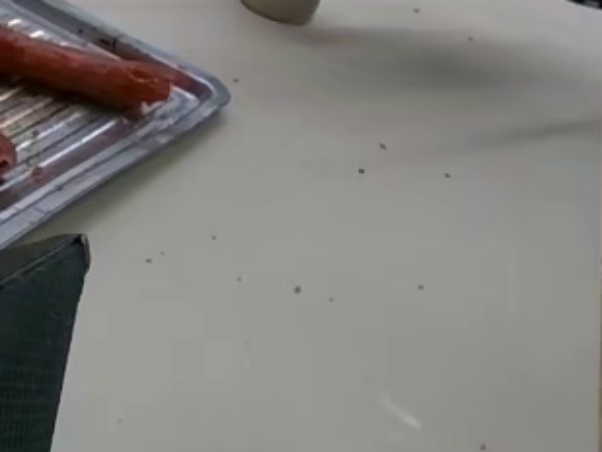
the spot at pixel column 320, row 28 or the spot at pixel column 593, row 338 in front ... spot at pixel column 593, row 338
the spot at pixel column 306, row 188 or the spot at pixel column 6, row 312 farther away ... spot at pixel column 306, row 188
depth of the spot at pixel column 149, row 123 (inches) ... 12.5
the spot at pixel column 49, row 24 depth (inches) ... 14.4
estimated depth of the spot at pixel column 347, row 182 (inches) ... 13.1
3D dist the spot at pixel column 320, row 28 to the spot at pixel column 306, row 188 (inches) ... 7.3
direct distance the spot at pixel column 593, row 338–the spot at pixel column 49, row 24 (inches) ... 11.1
